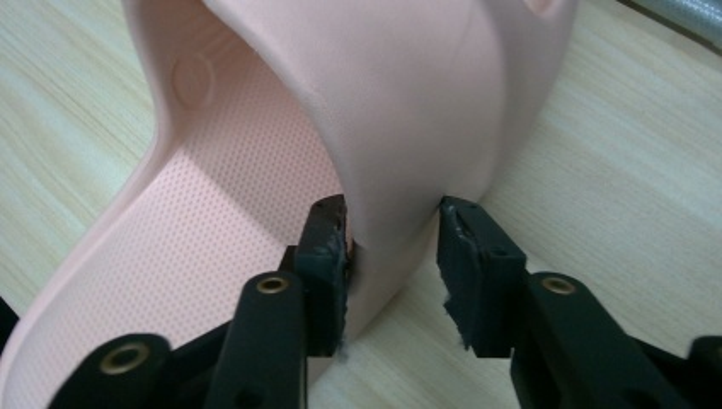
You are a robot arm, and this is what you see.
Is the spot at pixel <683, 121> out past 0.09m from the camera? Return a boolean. true
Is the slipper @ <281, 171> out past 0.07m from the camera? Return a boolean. true
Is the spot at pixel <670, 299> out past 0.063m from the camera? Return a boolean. true
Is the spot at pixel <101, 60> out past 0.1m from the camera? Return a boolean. true
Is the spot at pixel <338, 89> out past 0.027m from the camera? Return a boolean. true
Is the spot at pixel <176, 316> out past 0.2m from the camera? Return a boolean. false
